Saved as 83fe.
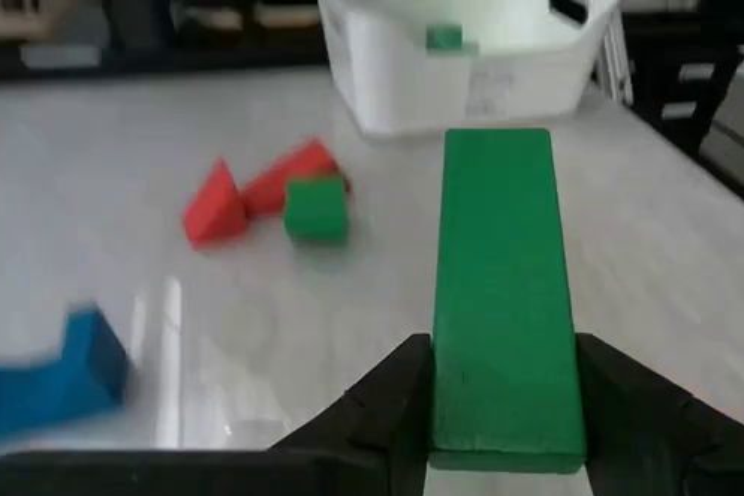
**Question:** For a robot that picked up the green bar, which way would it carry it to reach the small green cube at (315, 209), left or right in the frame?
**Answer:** left

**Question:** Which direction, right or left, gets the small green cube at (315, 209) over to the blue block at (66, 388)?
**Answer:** left

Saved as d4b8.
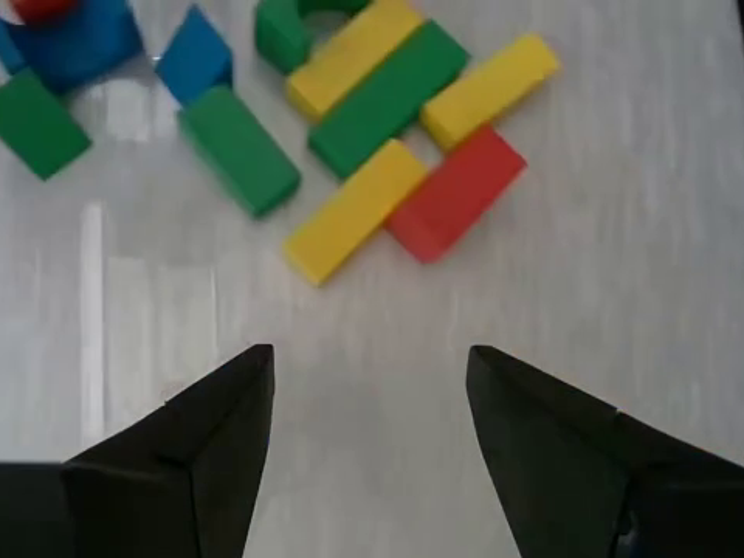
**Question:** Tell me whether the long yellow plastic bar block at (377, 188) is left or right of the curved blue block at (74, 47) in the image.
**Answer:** right

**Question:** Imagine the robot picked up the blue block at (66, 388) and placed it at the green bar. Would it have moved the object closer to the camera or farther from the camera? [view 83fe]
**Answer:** closer

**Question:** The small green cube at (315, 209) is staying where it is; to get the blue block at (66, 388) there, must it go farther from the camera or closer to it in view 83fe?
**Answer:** farther

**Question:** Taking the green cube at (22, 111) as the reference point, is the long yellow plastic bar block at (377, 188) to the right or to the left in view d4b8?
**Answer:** right

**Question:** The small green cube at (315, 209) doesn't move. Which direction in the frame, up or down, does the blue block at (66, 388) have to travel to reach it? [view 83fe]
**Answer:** up

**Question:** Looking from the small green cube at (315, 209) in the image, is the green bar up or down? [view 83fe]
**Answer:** down

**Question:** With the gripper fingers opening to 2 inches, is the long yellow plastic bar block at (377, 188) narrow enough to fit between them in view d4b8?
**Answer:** yes

